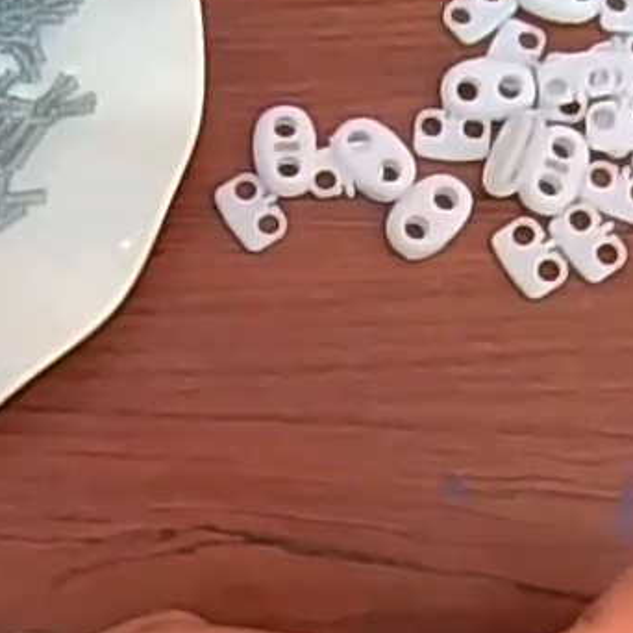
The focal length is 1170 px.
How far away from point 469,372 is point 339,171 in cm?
5.7

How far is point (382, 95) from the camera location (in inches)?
11.34

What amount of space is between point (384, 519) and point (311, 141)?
0.298 feet

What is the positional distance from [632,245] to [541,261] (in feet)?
0.075

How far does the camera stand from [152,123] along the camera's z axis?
0.877 ft

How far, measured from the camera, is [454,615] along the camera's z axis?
0.877 feet

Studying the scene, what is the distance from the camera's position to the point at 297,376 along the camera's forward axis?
0.906 ft

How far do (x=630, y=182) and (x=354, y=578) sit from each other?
0.116m

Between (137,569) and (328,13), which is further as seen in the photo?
(328,13)

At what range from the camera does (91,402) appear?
272 millimetres

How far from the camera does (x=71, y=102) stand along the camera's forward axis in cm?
27.5

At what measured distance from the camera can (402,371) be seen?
0.278 meters

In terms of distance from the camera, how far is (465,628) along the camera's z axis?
26.7cm

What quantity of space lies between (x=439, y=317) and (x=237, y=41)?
8.7 centimetres

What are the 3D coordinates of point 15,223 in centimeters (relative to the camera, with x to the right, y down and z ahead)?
(-7.0, -2.2, 26.9)

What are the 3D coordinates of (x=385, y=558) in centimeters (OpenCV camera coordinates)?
(1.5, 5.4, 26.8)

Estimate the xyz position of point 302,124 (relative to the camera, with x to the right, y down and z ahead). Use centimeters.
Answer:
(-0.3, -4.7, 28.3)

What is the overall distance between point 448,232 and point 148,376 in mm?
79

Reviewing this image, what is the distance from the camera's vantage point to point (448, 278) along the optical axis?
11.07 inches
